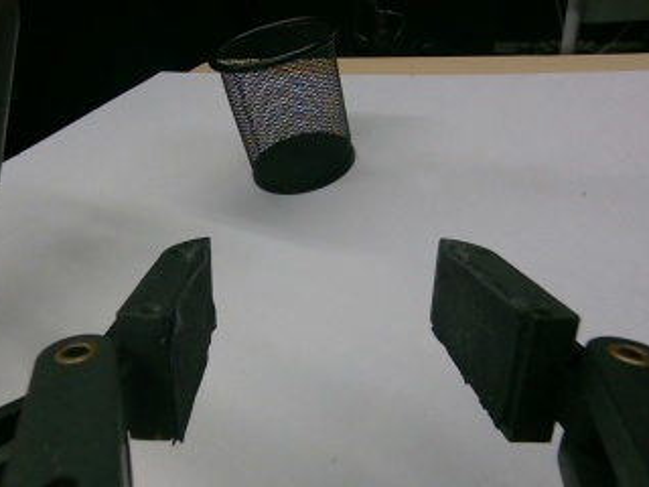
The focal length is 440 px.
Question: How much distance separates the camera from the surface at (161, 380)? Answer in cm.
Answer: 6.8 cm.

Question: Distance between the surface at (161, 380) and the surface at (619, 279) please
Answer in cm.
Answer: 22.1 cm.

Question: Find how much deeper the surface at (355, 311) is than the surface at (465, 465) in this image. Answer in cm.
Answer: 6.4 cm.

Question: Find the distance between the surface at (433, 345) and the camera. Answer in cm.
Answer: 20.7 cm.

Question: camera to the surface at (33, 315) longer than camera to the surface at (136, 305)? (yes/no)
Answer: Yes.

